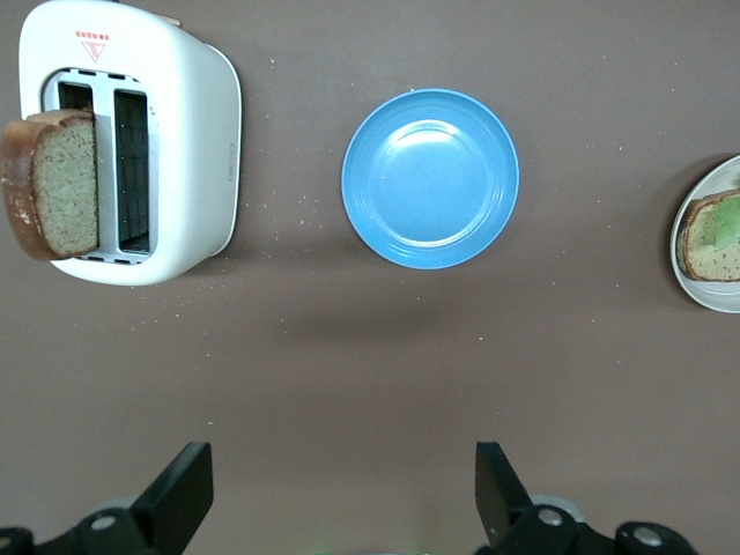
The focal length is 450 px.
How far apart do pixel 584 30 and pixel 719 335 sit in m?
0.428

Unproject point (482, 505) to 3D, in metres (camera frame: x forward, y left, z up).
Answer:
(0.141, -0.034, -0.071)

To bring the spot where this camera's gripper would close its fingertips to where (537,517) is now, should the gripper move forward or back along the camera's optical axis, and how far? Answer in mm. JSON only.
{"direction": "back", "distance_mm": 61}

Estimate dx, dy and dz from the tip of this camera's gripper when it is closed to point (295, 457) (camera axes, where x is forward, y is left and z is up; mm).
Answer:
(461, 100, -182)

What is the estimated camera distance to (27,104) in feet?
1.126

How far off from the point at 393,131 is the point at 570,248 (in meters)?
0.260

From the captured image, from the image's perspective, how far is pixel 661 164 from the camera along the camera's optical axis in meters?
0.526

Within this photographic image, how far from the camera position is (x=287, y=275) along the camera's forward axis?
1.809ft

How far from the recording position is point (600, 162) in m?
0.523

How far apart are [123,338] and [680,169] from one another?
71.7cm

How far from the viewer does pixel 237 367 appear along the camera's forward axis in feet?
1.916

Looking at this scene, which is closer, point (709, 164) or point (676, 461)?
point (709, 164)

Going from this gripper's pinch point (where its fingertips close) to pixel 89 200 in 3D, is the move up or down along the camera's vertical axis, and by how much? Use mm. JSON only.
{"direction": "up", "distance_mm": 129}

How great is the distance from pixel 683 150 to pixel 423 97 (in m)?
0.317

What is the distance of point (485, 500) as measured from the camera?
13.7 cm

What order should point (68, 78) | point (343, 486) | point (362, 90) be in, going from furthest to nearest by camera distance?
point (343, 486) > point (362, 90) > point (68, 78)

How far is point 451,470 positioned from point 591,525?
0.797 ft

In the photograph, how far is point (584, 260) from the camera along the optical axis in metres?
0.556

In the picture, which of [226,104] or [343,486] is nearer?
[226,104]

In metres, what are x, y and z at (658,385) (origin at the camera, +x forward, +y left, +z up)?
(0.608, -0.390, -0.141)

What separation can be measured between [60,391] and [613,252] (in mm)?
736

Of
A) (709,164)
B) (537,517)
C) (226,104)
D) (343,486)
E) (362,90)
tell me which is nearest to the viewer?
(537,517)

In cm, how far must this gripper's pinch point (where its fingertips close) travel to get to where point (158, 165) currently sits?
29.6

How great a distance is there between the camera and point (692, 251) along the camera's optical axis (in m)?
0.532

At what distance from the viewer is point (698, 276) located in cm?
54.1

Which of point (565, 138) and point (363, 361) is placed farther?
point (363, 361)

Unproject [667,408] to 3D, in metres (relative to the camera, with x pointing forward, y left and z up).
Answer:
(0.618, -0.409, -0.175)
